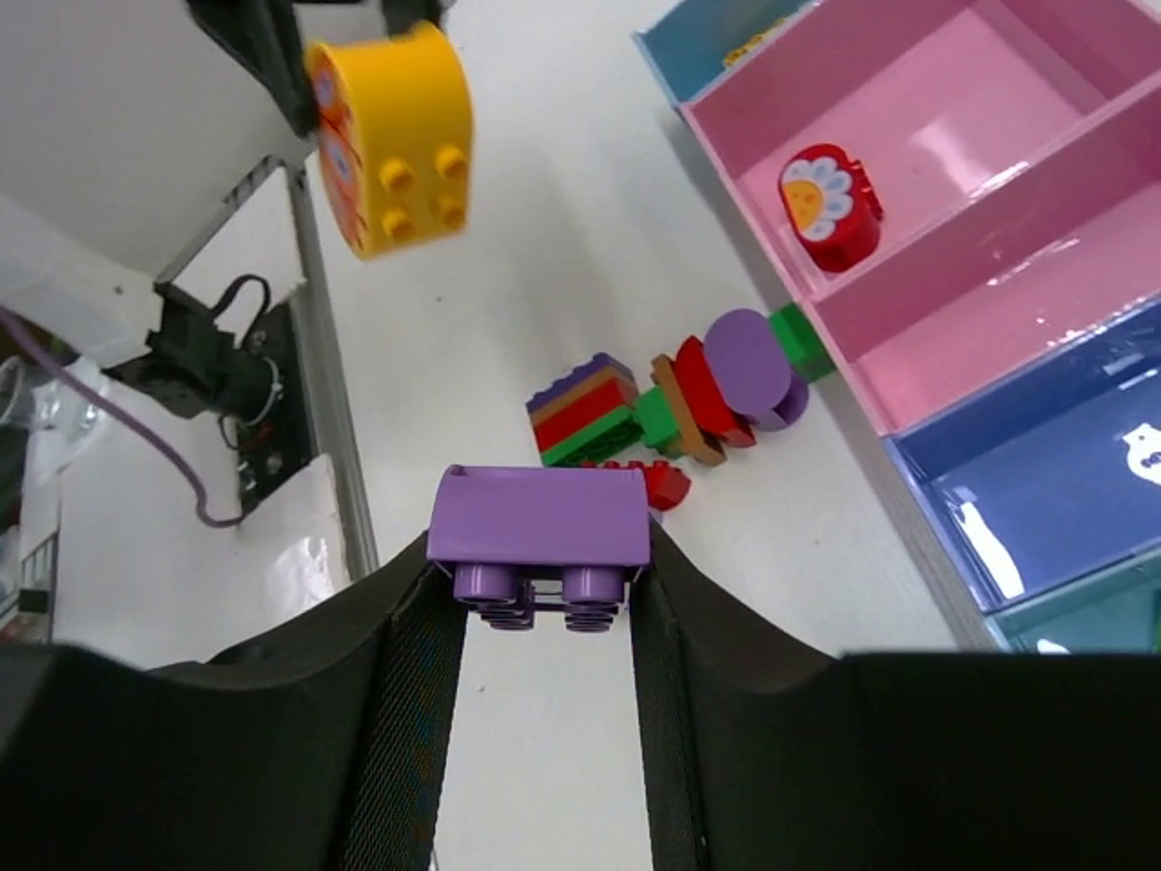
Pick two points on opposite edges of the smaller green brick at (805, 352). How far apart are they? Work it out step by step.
Real span ≈ 4.1 cm
Endpoints: (780, 309), (820, 376)
Span in the image = sqrt((820 - 780)^2 + (376 - 309)^2) = 78 px
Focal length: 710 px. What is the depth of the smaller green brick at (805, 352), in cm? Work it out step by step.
Depth = focal length * real span / span in the image = 710 * 4.1 / 78 = 37.3 cm
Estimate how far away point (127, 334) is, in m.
0.524
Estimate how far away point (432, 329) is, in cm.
57.8
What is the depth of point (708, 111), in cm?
39.6
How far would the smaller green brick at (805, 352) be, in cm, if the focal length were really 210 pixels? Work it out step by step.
Depth = focal length * real span / span in the image = 210 * 4.1 / 78 = 11.0 cm
